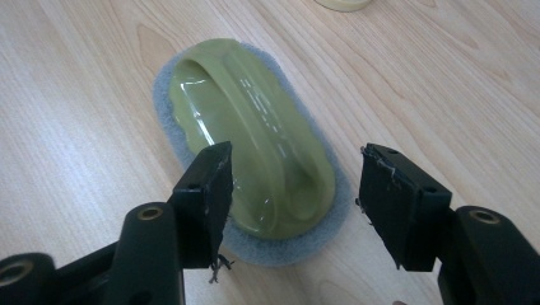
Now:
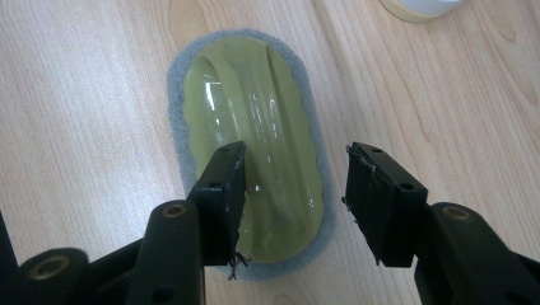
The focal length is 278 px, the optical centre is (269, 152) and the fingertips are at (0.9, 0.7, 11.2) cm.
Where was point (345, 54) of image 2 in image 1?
[304, 47]
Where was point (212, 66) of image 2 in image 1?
[194, 64]
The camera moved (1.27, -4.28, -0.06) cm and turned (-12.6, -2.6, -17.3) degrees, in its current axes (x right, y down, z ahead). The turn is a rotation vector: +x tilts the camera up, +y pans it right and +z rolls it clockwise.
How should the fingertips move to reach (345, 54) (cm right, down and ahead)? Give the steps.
In image 1: (304, 47)
Lens distortion: small
With the camera's turn undone = (304, 47) rotated by (12.6, 2.6, 17.3) degrees = (365, -11)
Parallax in y = -11 - 54 = -65 px
Pixels from centre = -11 - 152 = -163 px
Depth = (focal length × move down - pixels from centre × move ahead) / parallax = (278 × (-4.28) - (-163) × (-0.06)) / (-65) = (-1189.84 - 9.78) / (-65) = -1199.62 / (-65) = 18.5 cm
Right of the camera = (x - centre x) × depth / focal length = (345 - 269) × 18.5 / 278 = 5.1 cm
Down from the camera = (y - centre y) × depth / focal length = (54 - 152) × 18.5 / 278 = -6.5 cm
Offset = (right, down, depth) - fingertips = (5.1, -6.5, 18.5) - (0.9, 0.7, 11.2) = (4.2, -7.2, 7.3) cm
Between the fingers? no
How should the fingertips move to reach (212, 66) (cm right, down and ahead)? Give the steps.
In image 1: (194, 64)
Lens distortion: small
With the camera's turn undone = (194, 64) rotated by (12.6, 2.6, 17.3) degrees = (242, -27)
Parallax in y = -27 - 66 = -93 px
Pixels from centre = -27 - 152 = -179 px
Depth = (focal length × move down - pixels from centre × move ahead) / parallax = (278 × (-4.28) - (-179) × (-0.06)) / (-93) = (-1189.84 - 10.74) / (-93) = -1200.58 / (-93) = 12.9 cm
Right of the camera = (x - centre x) × depth / focal length = (212 - 269) × 12.9 / 278 = -2.6 cm
Down from the camera = (y - centre y) × depth / focal length = (66 - 152) × 12.9 / 278 = -4.0 cm
Offset = (right, down, depth) - fingertips = (-2.6, -4.0, 12.9) - (0.9, 0.7, 11.2) = (-3.5, -4.7, 1.7) cm
Between the fingers? no
